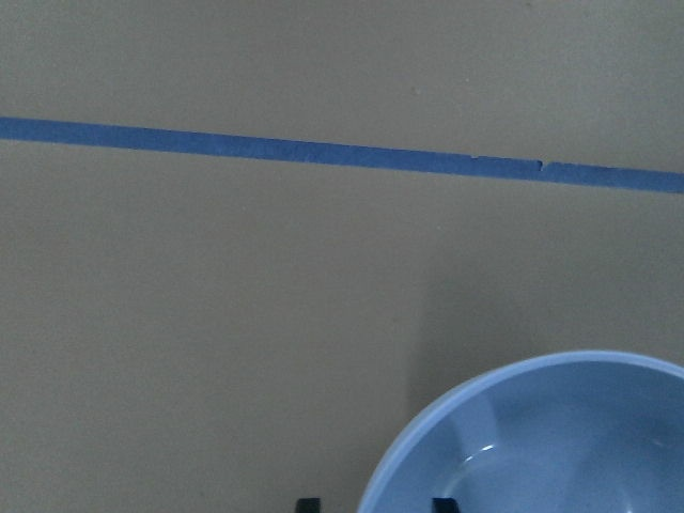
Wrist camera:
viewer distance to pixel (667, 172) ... 22.7 cm.
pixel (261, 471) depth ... 20.4 cm.
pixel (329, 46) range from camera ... 22.5 cm.
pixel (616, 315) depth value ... 21.9 cm.
